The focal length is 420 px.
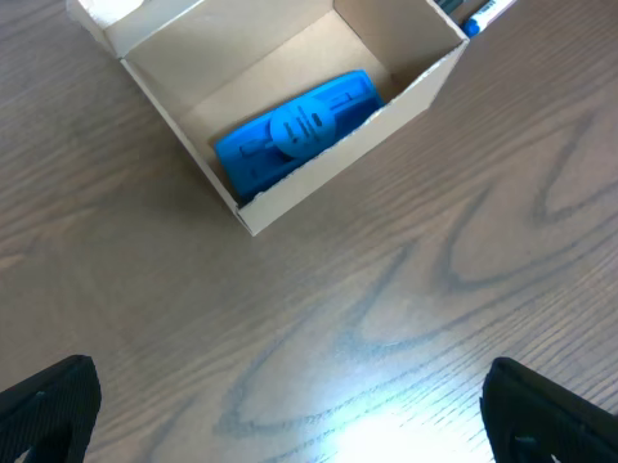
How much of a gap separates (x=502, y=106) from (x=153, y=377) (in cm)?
37.8

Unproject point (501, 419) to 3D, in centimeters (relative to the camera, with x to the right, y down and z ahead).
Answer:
(4.0, 4.0, 9.0)

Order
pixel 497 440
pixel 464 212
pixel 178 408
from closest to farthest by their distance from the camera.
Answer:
pixel 497 440 → pixel 178 408 → pixel 464 212

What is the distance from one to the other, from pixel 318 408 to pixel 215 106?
10.76 inches

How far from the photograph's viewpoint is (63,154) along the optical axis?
14.45 inches

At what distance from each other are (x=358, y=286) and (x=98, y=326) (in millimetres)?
220

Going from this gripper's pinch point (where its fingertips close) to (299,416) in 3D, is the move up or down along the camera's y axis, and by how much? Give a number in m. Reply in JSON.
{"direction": "down", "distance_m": 0.112}

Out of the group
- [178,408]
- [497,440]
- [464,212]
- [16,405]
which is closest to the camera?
[16,405]

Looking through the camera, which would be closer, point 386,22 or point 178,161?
point 386,22

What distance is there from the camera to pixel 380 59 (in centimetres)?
37.9

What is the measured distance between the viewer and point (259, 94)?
376 mm

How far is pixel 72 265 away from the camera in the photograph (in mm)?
349

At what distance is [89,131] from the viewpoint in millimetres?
371

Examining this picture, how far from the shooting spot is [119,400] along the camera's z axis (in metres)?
0.330

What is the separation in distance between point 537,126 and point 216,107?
11.14 inches

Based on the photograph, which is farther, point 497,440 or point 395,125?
point 395,125

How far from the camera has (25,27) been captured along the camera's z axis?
1.280 ft

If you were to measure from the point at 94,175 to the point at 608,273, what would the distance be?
444mm

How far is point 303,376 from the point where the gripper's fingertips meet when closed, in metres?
0.253

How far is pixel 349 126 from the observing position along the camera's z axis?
348mm

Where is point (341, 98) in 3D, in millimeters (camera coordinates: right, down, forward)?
(27, -111, 350)

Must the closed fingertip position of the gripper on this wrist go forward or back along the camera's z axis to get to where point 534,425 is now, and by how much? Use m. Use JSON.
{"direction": "back", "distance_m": 0.017}

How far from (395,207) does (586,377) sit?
0.199 meters

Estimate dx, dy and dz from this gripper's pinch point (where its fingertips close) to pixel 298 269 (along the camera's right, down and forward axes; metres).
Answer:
(-0.003, -0.002, 0.255)

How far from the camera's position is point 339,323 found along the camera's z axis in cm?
34.3

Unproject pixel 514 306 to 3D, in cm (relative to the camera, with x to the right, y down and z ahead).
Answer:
(16.5, 6.1, 34.6)

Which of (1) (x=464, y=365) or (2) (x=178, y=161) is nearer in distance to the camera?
(1) (x=464, y=365)
